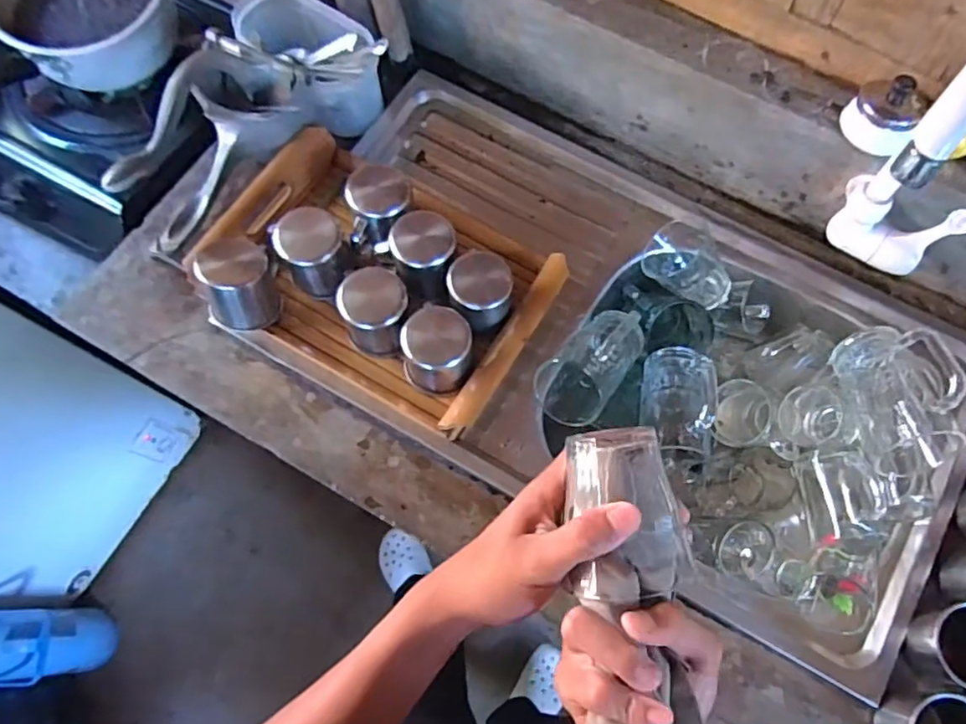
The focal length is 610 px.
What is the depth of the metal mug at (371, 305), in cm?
60.3
